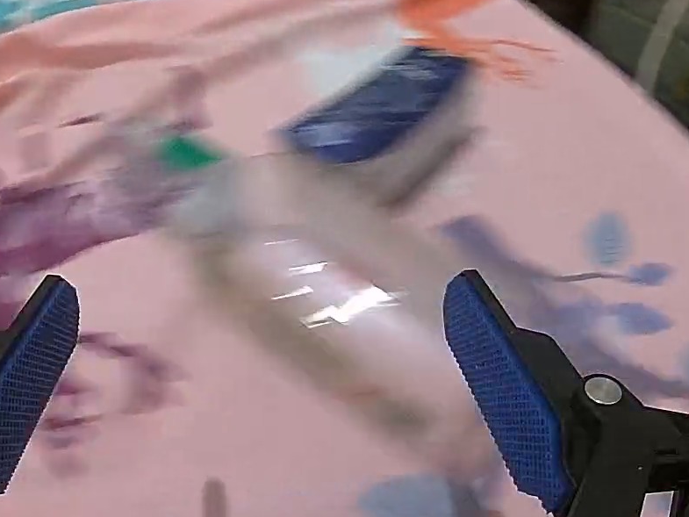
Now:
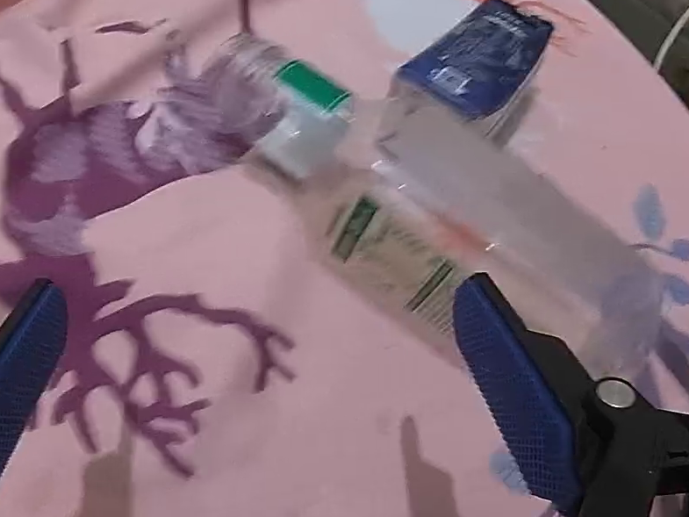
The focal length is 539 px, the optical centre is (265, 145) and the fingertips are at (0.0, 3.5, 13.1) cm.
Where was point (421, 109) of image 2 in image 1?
[273, 168]
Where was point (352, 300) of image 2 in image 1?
[233, 340]
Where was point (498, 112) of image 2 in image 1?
[387, 159]
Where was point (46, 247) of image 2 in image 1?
[0, 295]
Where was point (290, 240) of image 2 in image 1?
[189, 287]
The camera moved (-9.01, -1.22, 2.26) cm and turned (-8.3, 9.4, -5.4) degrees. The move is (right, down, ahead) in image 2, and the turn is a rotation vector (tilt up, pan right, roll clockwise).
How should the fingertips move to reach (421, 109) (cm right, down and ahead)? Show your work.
Match in image 1: (273, 168)
Lens distortion: small
Without the rotation = (273, 168) rotated by (8.3, -9.4, 5.4) degrees = (185, 86)
Disparity in x = 185 - 421 = -236 px
Pixels from centre = 185 - 265 = -80 px
Depth = (focal length · move right - pixels from centre · move ahead) / disparity = (539 · (-9.01) - (-80) · 2.26) / (-236) = (-4856.39 - (-180.8)) / (-236) = -4675.59 / (-236) = 19.8 cm
Right of the camera ≈ 5.9 cm
Down from the camera ≈ -1.4 cm
From the fingertips = (right, down, depth) - fingertips = (5.9, -1.4, 19.8) - (0.0, 3.5, 13.1) = (5.9, -4.9, 6.7) cm
Would the fingertips close on that exact spot? no
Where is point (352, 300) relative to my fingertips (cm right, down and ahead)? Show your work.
Match in image 1: (233, 340)
Lens distortion: small
Without the rotation = (233, 340) rotated by (8.3, -9.4, 5.4) degrees = (131, 251)
Disparity in x = 131 - 352 = -221 px
Pixels from centre = 131 - 265 = -134 px
Depth = (focal length · move right - pixels from centre · move ahead) / disparity = (539 · (-9.01) - (-134) · 2.26) / (-221) = (-4856.39 - (-302.84)) / (-221) = -4553.55 / (-221) = 20.6 cm
Right of the camera ≈ 3.5 cm
Down from the camera ≈ 6.2 cm
From the fingertips = (right, down, depth) - fingertips = (3.5, 6.2, 20.6) - (0.0, 3.5, 13.1) = (3.5, 2.7, 7.5) cm
Would the fingertips close on that exact spot? no
